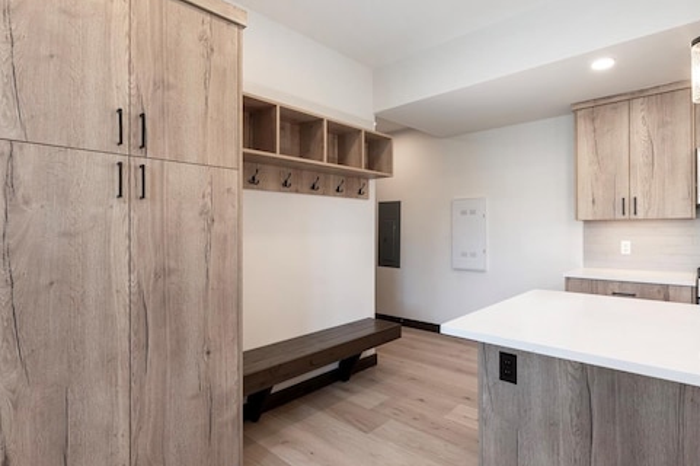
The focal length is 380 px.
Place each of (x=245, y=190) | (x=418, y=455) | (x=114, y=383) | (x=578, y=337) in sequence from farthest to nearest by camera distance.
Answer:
(x=245, y=190), (x=418, y=455), (x=114, y=383), (x=578, y=337)

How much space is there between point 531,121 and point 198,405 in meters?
3.85

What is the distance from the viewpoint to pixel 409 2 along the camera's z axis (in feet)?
8.24

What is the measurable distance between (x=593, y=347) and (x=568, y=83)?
94.6 inches

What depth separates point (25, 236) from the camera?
4.79ft

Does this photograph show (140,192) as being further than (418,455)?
No

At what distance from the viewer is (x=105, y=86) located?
1601 millimetres

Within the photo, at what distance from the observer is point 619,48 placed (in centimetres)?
220

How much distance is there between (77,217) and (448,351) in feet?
11.5

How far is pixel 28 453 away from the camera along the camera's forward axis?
1.47 meters

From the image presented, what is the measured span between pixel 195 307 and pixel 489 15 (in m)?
2.68

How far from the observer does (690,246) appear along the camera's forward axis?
116 inches

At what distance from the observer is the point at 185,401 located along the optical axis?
5.99 ft

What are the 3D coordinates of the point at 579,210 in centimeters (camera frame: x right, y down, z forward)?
(212, -21, 328)

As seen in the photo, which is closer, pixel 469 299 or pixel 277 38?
pixel 277 38

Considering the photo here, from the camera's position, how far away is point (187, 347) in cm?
183

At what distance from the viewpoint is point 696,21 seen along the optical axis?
186 centimetres

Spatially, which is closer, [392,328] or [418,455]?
[418,455]

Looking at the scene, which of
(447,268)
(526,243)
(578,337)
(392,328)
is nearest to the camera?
(578,337)

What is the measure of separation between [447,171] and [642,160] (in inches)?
83.5

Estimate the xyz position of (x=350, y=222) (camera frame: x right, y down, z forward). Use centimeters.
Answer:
(2, -10, 343)

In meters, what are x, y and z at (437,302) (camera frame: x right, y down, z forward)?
(1.15, 0.88, 4.79)

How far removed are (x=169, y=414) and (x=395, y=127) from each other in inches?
163
